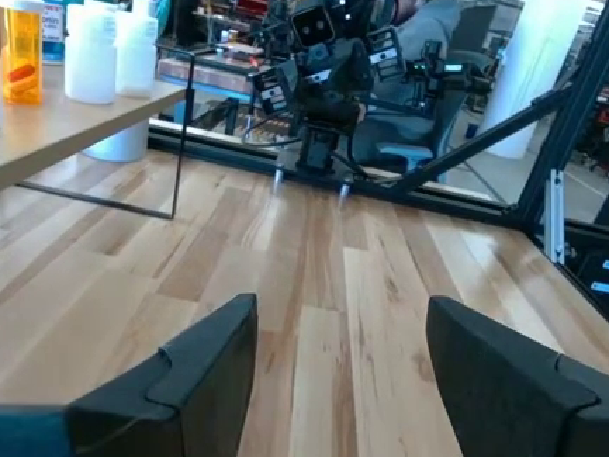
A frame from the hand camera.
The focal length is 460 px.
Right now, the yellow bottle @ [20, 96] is 28.6 cm from the gripper tips.
